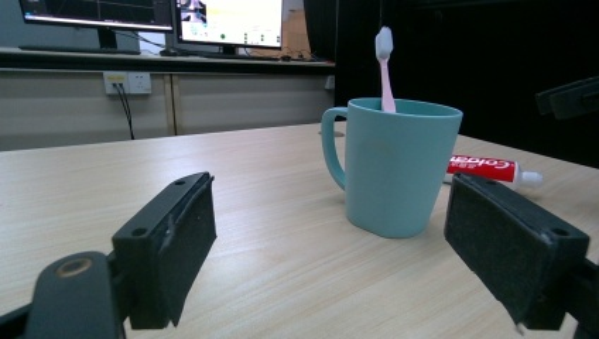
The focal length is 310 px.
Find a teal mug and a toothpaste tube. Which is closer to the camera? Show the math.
Teal mug: pixel (400, 143), depth ≈ 21.2 cm
Toothpaste tube: pixel (500, 170), depth ≈ 33.0 cm
Depths: 21.2 < 33.0
Closer to the camera: teal mug
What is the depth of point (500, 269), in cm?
7.6
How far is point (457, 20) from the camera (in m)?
1.248
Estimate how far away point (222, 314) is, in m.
0.168
